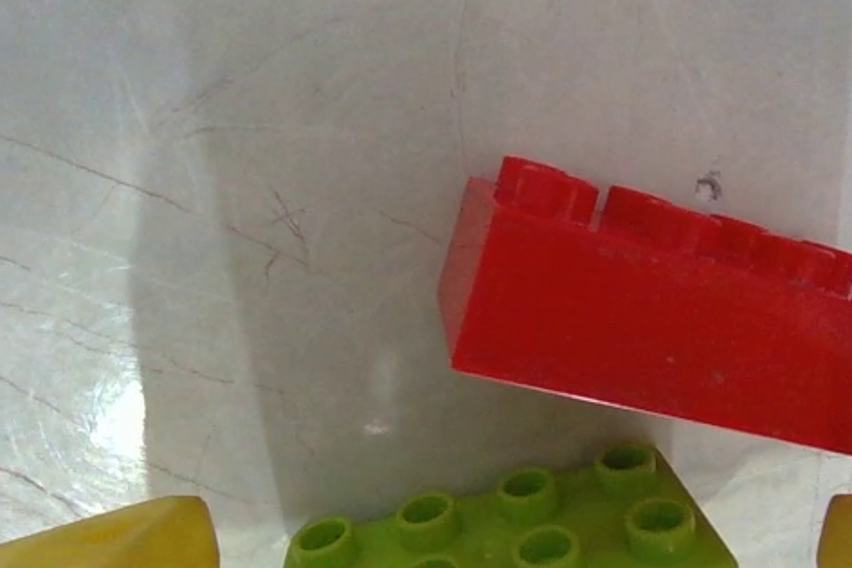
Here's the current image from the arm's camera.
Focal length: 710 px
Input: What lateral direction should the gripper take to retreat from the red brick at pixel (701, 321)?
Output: left
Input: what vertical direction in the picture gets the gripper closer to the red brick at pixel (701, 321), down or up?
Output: up
